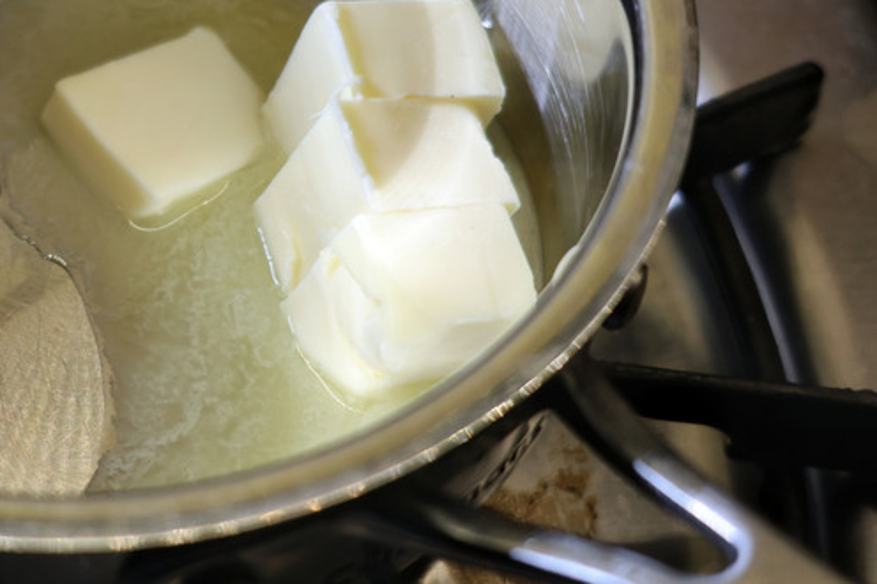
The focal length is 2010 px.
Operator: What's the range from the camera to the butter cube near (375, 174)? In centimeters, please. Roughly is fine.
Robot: 29 cm
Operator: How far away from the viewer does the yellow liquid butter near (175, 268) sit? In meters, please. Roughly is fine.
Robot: 0.31 m
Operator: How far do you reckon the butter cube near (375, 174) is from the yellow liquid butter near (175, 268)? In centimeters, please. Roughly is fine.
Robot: 4 cm
